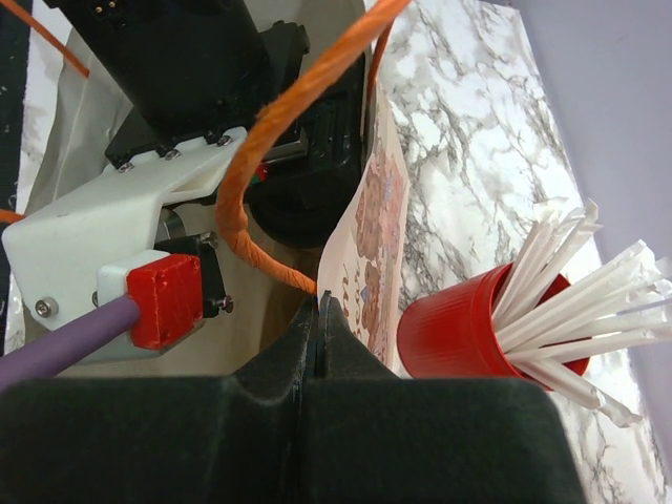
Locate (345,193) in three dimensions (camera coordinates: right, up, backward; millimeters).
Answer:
(3, 22, -154)

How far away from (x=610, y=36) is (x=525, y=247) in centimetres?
47.7

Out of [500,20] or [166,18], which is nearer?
[166,18]

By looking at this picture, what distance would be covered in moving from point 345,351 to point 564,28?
76.3 centimetres

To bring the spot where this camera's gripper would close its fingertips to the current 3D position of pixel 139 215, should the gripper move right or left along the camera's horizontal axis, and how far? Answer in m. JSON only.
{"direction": "left", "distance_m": 0.045}

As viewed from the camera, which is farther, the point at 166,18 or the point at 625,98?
the point at 625,98

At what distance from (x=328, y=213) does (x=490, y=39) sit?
0.587 meters

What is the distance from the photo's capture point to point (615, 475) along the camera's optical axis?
0.492 meters

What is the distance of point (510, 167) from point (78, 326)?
610 mm

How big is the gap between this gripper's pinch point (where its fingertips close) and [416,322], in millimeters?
292

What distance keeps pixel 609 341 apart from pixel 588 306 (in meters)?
0.030

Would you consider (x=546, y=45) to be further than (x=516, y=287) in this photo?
Yes

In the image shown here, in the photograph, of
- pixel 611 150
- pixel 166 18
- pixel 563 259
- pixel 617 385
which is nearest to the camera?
pixel 166 18

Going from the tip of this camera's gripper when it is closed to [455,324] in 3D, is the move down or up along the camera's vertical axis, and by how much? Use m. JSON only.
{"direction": "down", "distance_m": 0.042}

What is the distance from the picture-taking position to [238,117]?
0.471 ft

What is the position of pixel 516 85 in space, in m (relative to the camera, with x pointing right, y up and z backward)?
(0.282, 0.269, -0.652)

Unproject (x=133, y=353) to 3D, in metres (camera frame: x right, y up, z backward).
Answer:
(-0.055, -0.027, -0.111)

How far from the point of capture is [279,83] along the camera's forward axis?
148 mm

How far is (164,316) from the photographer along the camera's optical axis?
0.093 m

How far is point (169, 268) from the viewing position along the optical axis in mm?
95

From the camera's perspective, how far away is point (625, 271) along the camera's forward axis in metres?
0.303

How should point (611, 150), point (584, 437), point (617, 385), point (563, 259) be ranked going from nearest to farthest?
point (563, 259) < point (584, 437) < point (617, 385) < point (611, 150)

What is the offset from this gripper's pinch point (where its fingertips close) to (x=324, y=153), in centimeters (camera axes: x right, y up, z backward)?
(0.1, 5.4, 0.7)

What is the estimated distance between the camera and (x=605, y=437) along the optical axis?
504 mm

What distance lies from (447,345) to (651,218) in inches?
15.14

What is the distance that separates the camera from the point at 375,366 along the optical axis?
3.35 inches

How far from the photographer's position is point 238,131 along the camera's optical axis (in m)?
0.142
